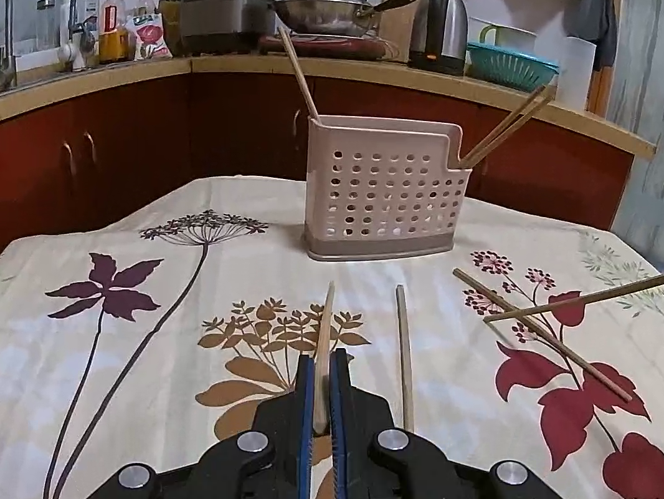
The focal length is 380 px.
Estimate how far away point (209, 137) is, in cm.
96.4
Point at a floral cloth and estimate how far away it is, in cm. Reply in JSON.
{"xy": [138, 340], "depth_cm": 29.4}
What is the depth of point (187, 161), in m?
1.01
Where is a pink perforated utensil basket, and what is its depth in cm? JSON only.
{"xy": [384, 193], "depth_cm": 38.6}
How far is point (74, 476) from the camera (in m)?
0.18
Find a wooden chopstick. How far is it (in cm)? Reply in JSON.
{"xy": [329, 300], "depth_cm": 35.5}
